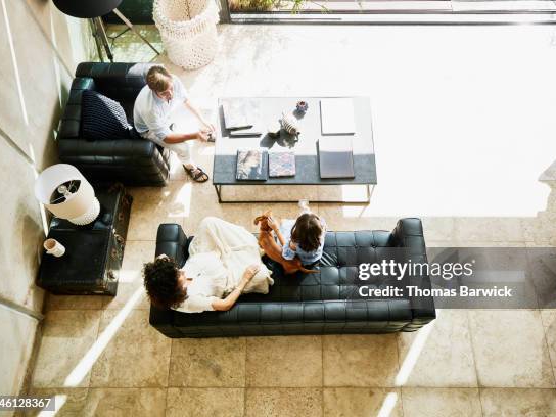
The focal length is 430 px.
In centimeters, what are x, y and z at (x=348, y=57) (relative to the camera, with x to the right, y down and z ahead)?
(76, -162, 461)

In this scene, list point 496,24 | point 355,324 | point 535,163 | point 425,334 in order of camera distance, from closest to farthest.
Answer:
point 355,324 → point 425,334 → point 535,163 → point 496,24

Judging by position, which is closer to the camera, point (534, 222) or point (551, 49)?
point (534, 222)

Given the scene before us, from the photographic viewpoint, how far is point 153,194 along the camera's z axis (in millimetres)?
3925

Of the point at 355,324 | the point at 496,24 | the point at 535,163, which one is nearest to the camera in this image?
the point at 355,324

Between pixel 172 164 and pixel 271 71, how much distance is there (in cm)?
147

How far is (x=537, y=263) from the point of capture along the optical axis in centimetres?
354

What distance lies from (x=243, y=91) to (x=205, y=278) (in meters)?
2.34

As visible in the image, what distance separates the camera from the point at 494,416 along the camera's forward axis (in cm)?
300

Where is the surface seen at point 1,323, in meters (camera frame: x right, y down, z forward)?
(-1.81, 0.75, 2.87)

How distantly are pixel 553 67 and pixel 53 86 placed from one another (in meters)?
4.84

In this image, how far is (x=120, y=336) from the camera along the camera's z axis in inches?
131

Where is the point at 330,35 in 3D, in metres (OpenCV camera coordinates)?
(0.58, -1.92, 4.74)

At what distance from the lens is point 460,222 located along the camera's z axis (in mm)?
3738

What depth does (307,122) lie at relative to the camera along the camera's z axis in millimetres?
3602

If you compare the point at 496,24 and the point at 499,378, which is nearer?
the point at 499,378

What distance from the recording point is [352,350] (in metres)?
3.23

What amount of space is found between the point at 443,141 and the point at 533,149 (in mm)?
839

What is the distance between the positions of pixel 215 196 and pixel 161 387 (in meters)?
1.62

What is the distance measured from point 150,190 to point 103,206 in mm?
566

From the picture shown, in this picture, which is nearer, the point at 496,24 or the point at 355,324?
the point at 355,324

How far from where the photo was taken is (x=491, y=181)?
154 inches

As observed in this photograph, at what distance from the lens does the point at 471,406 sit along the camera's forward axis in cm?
303
